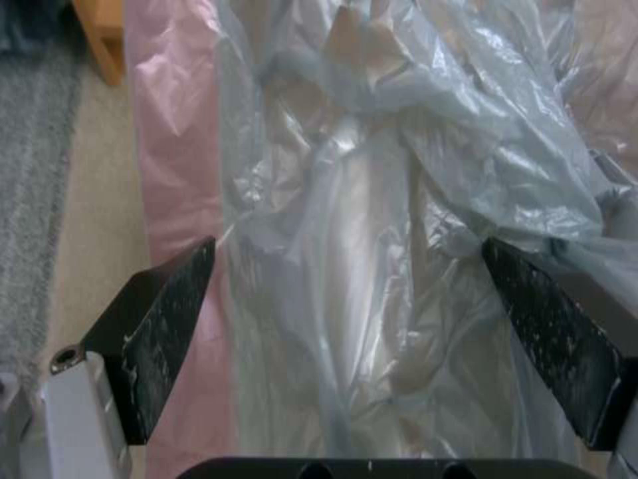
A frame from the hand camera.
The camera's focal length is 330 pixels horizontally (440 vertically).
the surface at (21, 113) camera range	374 millimeters.
distance camera to the surface at (82, 140)	377 millimeters.
camera range to the surface at (66, 97)	388 millimeters.
the surface at (121, 267) range from camera	343 millimeters.
viewer distance to the surface at (87, 220)	352 millimeters.
the surface at (96, 290) camera distance	333 millimeters.
the surface at (39, 220) depth estimate	346 millimeters.
